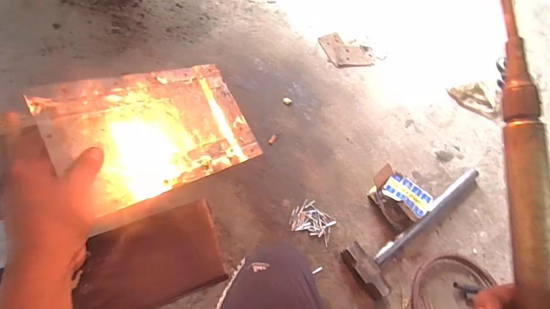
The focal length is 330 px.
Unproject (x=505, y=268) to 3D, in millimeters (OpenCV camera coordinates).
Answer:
(612, 303, 877)

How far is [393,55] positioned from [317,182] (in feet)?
1.75

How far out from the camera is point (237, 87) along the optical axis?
1.06 meters

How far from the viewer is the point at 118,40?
115.1cm

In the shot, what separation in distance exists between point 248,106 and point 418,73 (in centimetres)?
59.1

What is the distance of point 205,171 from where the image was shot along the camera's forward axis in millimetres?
446

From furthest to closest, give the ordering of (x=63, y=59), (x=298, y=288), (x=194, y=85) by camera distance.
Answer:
(x=63, y=59) → (x=298, y=288) → (x=194, y=85)

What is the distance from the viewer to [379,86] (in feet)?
3.57

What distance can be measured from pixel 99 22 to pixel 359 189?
3.434 feet

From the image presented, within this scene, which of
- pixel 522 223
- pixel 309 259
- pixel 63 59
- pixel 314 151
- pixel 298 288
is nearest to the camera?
pixel 522 223

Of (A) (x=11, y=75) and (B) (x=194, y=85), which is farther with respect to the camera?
(A) (x=11, y=75)

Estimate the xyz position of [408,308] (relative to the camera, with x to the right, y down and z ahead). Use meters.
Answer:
(0.338, 0.389, 0.838)

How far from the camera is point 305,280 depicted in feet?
1.96

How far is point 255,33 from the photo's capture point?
116.5cm

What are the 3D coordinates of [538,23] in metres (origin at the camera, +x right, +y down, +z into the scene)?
(0.942, -0.468, 1.180)

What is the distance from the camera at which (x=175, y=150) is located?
0.44 metres

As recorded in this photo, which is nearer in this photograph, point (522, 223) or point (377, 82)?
point (522, 223)

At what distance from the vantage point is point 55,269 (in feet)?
0.95

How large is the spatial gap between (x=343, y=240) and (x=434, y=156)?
389 millimetres

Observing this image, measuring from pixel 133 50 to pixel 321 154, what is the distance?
2.384ft

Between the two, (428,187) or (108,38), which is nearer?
(428,187)

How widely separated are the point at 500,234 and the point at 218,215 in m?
0.78

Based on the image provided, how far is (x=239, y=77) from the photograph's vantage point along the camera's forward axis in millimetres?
1089
